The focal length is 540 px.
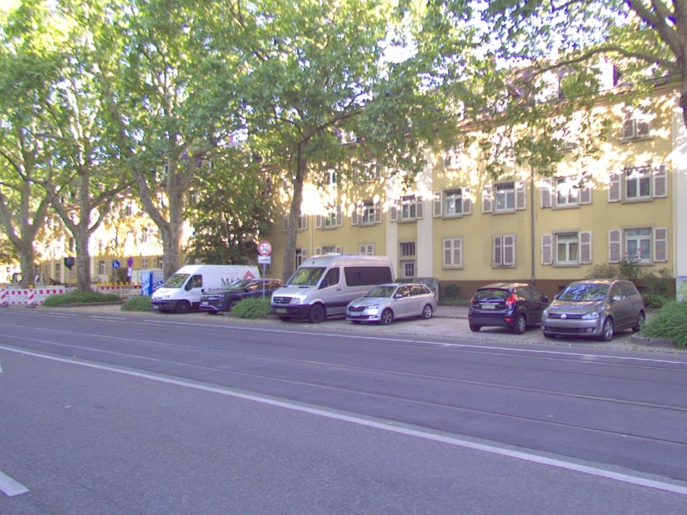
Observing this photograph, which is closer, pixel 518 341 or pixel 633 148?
pixel 518 341

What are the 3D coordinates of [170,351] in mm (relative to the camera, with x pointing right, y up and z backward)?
(-3563, -1909, -11547)

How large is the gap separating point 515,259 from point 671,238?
7679mm

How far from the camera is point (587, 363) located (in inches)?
351

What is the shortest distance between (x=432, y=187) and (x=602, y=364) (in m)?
24.8

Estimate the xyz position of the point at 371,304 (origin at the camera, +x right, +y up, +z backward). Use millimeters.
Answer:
(1026, -1646, -19184)

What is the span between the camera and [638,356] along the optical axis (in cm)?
997

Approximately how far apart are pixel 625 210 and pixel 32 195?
158 feet

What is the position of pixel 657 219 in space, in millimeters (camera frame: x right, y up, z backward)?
(14645, 1717, -24117)

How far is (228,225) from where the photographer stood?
46362 mm

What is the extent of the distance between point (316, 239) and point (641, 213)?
71.9 feet

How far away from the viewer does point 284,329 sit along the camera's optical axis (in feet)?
58.7

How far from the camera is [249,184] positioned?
34018mm

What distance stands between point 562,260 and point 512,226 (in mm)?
3219

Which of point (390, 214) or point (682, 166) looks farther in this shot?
point (390, 214)

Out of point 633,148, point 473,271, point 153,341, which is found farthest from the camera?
point 473,271

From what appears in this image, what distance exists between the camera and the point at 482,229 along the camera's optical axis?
30353 millimetres

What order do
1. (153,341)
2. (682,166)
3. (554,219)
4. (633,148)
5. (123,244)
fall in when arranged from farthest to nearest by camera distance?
(123,244)
(554,219)
(633,148)
(682,166)
(153,341)

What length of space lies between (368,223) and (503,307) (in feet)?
70.6

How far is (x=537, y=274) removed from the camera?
28.0 metres

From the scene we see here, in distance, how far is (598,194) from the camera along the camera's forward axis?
26012 mm

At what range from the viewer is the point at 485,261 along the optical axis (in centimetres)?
3016

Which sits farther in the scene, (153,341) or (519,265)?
(519,265)
